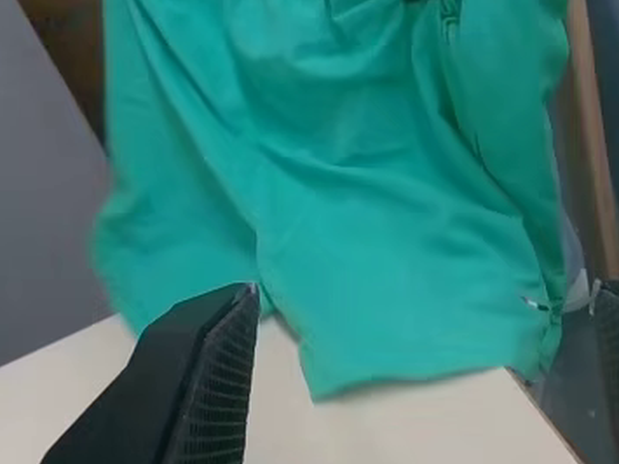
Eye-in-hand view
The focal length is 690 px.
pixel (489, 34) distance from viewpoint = 39.3 centimetres
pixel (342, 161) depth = 45.6 centimetres
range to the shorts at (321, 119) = 45.1 centimetres
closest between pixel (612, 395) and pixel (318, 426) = pixel (612, 395)
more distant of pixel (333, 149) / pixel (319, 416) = pixel (333, 149)
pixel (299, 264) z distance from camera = 44.1 centimetres
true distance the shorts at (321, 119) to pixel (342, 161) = 3.0 centimetres
